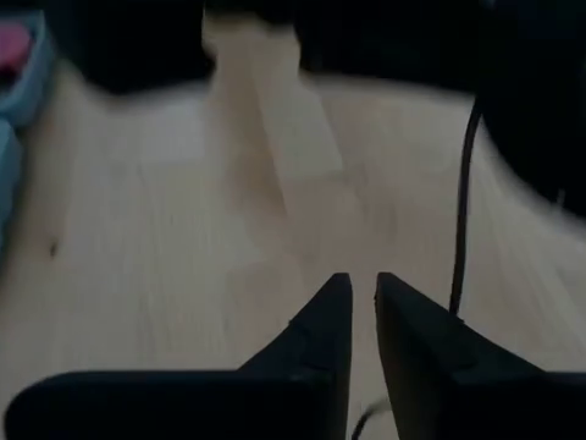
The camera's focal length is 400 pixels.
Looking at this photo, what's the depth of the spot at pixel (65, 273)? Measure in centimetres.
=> roughly 22.8 cm
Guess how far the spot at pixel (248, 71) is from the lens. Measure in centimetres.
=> roughly 31.5 cm
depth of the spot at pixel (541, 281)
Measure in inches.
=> roughly 7.7 in
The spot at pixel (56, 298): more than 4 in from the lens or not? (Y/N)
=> Y
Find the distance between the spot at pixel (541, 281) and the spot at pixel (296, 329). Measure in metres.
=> roughly 0.179 m
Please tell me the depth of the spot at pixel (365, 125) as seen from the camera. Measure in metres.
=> roughly 0.270 m
